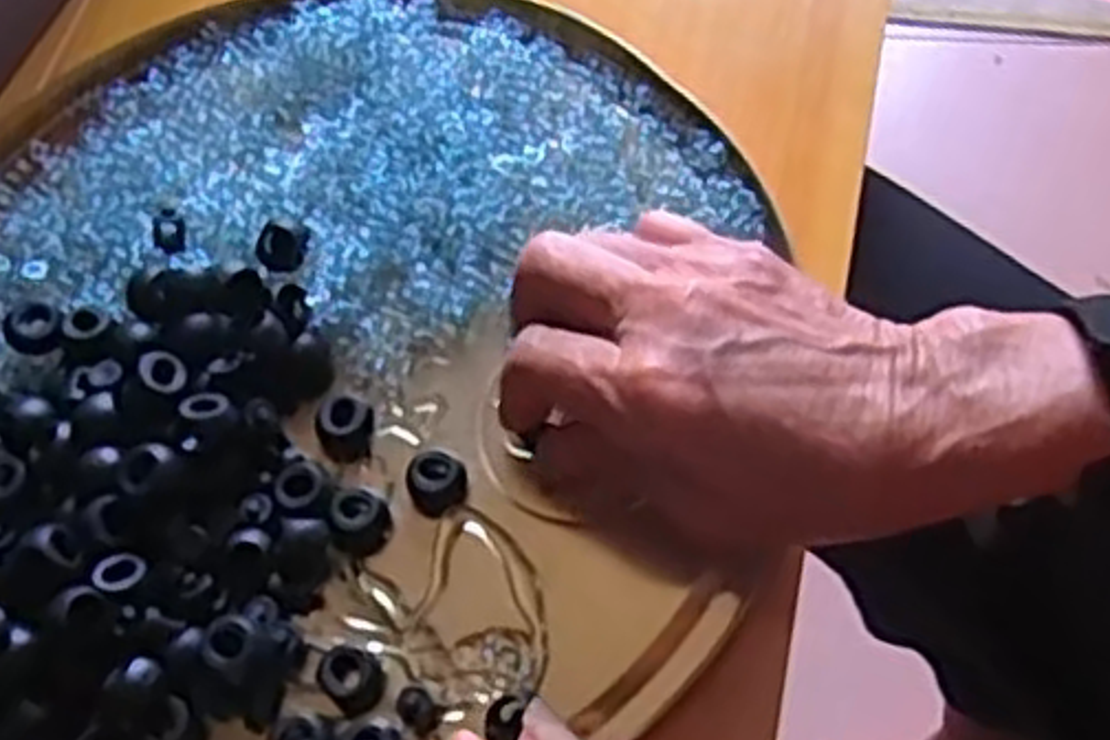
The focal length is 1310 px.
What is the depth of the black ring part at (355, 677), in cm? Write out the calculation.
Endpoints: (327, 651), (377, 706)
Physical size ≈ 2.1 cm
Apparent size = √((377 - 327)² + (706 - 651)²) = 74 px
Distance from the camera = focal length · physical size / apparent size = 1310 · 2.1 / 74 = 37.2 cm
